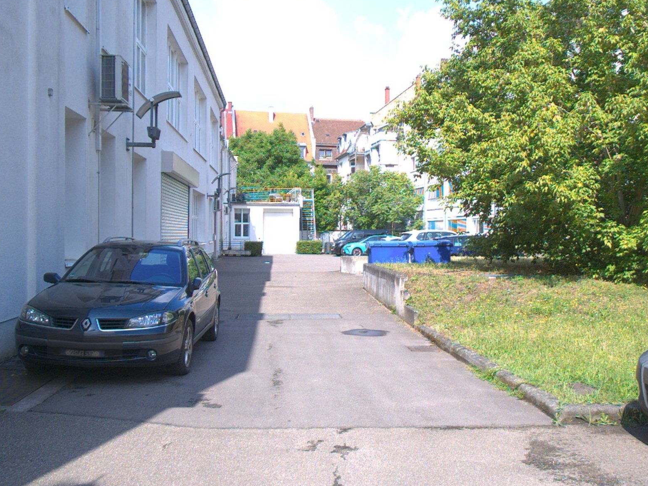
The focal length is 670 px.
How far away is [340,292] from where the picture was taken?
18.8 metres

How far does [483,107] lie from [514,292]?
5.04 m

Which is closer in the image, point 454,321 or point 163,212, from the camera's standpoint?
point 454,321

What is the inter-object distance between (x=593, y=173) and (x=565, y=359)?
19.8 ft

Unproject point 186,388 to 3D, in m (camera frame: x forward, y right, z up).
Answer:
(6.97, -1.42, -1.43)

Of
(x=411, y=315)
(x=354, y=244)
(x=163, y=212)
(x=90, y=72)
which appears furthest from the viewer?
(x=354, y=244)

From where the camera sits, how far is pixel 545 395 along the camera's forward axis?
6412 millimetres

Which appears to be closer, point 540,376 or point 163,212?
point 540,376

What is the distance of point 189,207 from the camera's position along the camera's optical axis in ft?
83.3

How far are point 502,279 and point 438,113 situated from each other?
4.32 m

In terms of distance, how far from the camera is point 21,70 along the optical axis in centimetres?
813

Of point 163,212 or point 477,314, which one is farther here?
point 163,212

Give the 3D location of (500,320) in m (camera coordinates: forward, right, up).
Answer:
(11.28, 2.98, -1.25)

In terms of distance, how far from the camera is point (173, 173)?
783 inches

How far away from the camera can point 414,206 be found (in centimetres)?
6007

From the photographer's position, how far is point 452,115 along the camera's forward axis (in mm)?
16011

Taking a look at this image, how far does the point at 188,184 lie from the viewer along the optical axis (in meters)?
24.7

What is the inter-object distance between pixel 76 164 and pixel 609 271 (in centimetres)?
1064

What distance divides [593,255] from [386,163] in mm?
56916

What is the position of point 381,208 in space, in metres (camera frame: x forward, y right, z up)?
(59.95, 5.12, 2.94)

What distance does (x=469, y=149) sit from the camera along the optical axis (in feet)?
46.3

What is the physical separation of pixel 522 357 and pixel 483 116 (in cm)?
888

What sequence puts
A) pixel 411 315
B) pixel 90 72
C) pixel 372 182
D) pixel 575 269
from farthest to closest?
pixel 372 182, pixel 575 269, pixel 411 315, pixel 90 72
